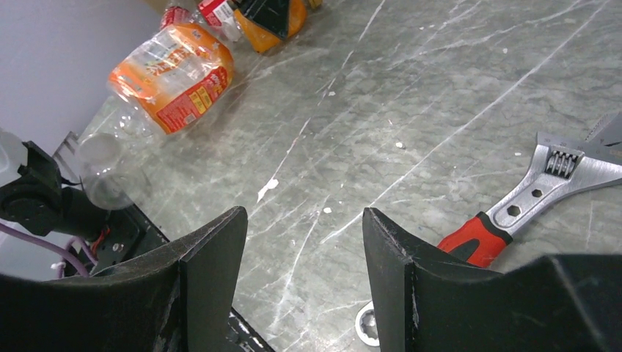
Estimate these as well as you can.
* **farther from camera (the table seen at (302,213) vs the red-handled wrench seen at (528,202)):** The table.
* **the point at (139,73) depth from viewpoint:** 0.400 m.
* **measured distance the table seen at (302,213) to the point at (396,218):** 0.097 m.
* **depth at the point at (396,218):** 0.281 m.
